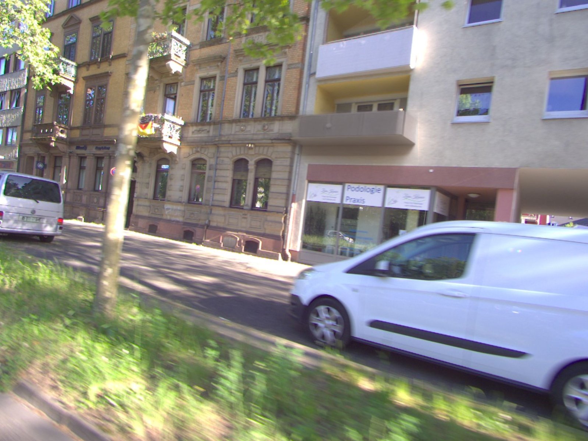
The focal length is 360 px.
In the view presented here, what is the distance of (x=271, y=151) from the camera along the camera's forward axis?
47.9 ft

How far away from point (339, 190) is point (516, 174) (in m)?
5.36

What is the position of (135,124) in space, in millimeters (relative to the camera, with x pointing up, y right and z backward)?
(1002, -1715, -3880)

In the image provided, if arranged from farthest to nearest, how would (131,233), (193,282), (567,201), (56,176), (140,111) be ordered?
(56,176) > (131,233) > (567,201) > (193,282) > (140,111)

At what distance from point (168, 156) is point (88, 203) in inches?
291

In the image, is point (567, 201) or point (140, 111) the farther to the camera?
point (567, 201)

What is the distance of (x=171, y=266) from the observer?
941cm

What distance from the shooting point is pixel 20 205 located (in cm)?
936

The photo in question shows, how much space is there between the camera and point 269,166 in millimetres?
14953

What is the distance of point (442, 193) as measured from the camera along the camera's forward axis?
525 inches

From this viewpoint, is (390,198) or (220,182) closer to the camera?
(390,198)

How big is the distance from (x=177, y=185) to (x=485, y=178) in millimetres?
13085

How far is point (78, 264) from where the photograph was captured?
7622 mm

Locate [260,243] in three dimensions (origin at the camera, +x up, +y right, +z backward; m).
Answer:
(-0.91, -1.35, -14.44)

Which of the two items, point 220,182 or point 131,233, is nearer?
point 220,182

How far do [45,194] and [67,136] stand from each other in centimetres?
1544

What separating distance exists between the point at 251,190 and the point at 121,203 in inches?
451

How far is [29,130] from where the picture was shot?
25668 mm

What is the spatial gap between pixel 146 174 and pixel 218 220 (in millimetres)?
5816

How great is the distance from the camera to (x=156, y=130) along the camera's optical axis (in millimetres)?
17175

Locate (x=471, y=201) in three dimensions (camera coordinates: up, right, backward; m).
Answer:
(0.70, 6.71, -14.08)

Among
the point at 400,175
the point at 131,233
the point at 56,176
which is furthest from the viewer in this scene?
the point at 56,176

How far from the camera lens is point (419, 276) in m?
3.83
